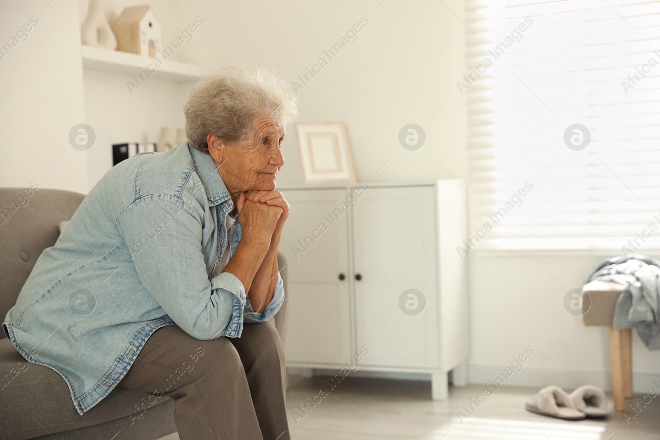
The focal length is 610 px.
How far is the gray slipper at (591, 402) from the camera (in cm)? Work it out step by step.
Edges: (569, 397), (606, 397)
Physical size across the line of sight: about 15.5 cm
Size in pixels = 606 - 569 = 37 px
Distance from the camera = focal length * physical size / size in pixels = 610 * 15.5 / 37 = 255.5 cm
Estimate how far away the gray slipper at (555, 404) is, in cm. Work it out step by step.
Edges: (525, 403), (585, 416)
Physical size across the line of sight: about 25.9 cm
Size in pixels = sqrt((585 - 525)^2 + (416 - 403)^2) = 61 px
Distance from the camera = focal length * physical size / size in pixels = 610 * 25.9 / 61 = 259.0 cm
